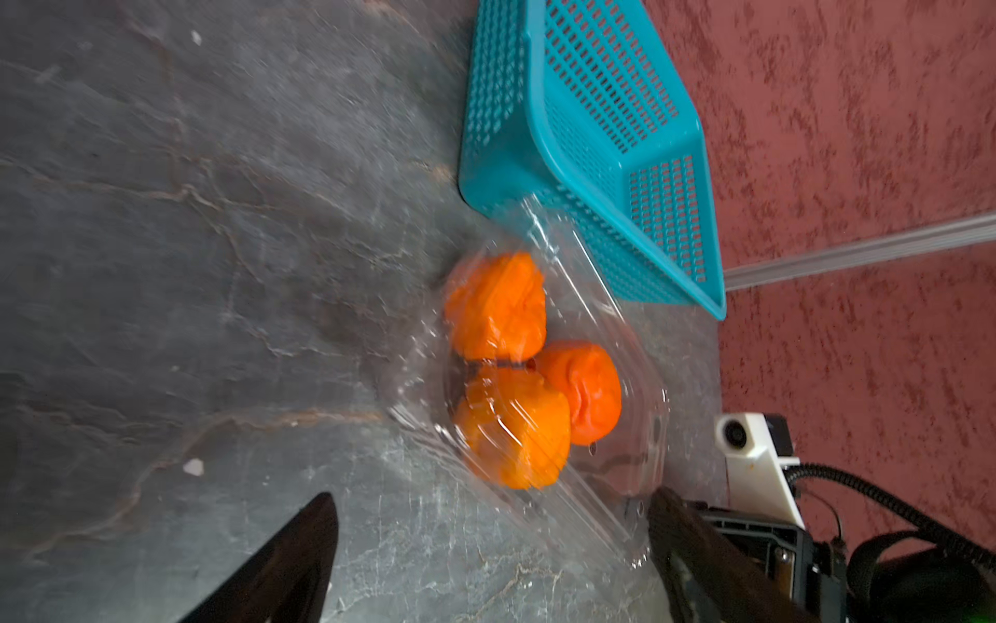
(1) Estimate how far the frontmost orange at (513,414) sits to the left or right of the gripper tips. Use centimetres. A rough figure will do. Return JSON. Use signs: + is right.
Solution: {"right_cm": 1}
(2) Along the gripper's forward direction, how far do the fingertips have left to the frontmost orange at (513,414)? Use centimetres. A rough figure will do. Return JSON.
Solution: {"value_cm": 9}
